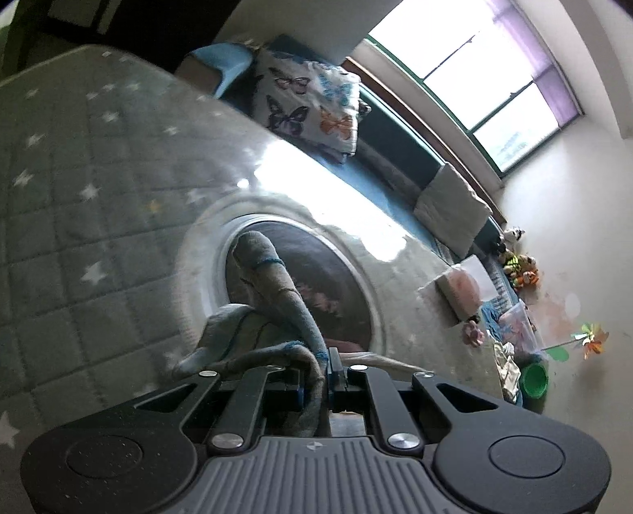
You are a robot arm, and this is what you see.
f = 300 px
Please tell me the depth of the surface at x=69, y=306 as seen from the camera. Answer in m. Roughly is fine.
0.18 m.
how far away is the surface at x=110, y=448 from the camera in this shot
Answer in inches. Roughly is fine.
2 in.
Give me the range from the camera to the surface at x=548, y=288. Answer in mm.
1764 mm.
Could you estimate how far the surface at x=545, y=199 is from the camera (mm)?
2089 mm.
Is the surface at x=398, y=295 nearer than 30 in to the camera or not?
Yep.
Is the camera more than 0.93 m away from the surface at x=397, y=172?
Yep.
